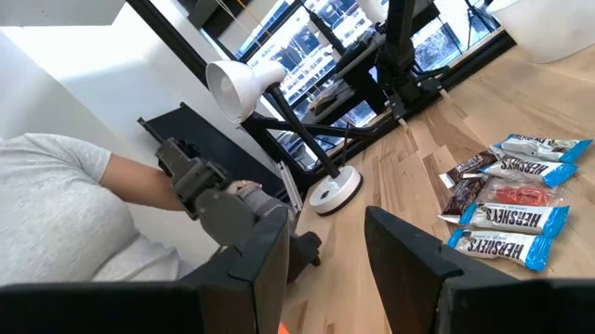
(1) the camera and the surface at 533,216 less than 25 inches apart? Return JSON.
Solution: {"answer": true}
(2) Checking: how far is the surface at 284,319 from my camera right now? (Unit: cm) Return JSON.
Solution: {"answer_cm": 44.7}
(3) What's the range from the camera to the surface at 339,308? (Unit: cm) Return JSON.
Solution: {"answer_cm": 38.1}
